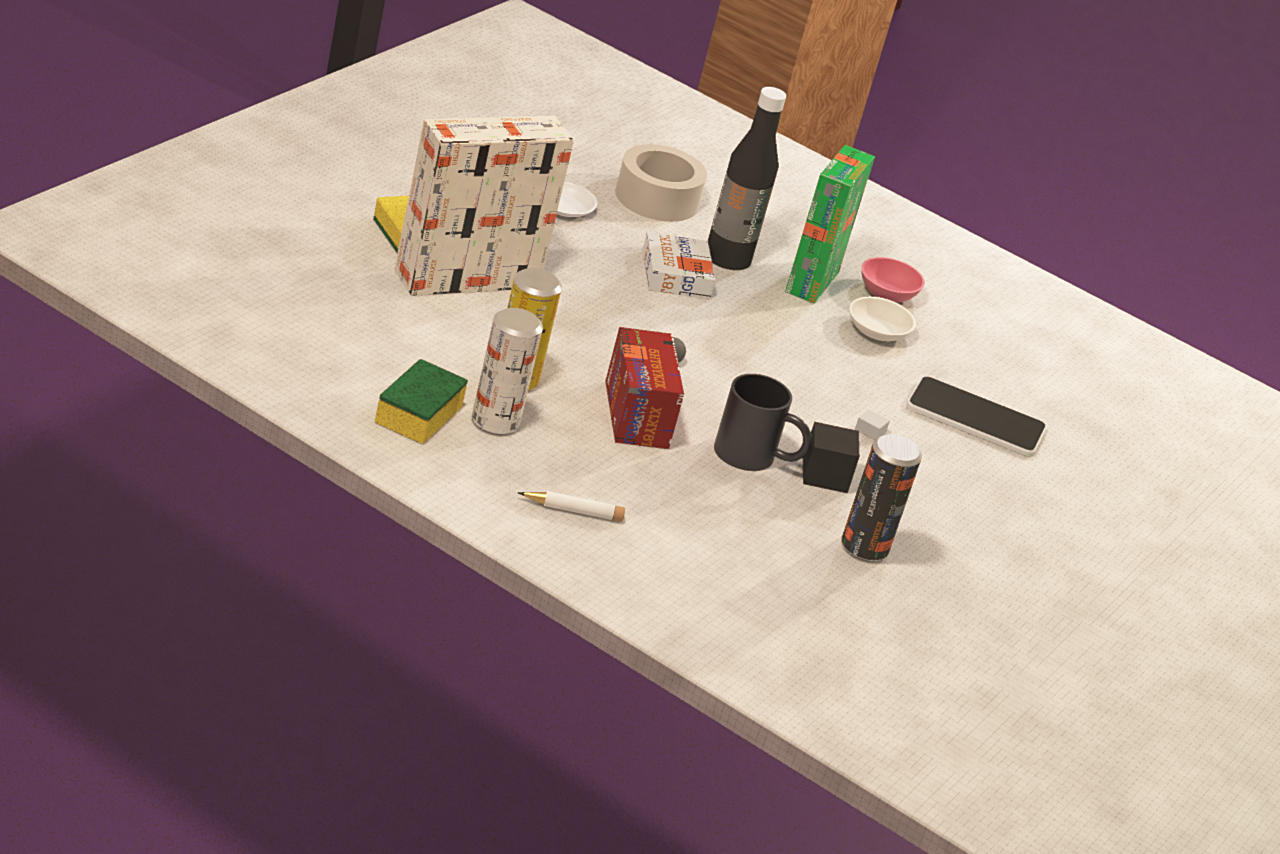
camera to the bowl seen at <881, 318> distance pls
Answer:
3.16 metres
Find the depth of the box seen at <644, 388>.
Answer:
2.79 metres
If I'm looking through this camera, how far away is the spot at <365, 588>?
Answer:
3.61 metres
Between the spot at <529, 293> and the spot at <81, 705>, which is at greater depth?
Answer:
the spot at <81, 705>
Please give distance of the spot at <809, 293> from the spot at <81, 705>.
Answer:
1.06 metres
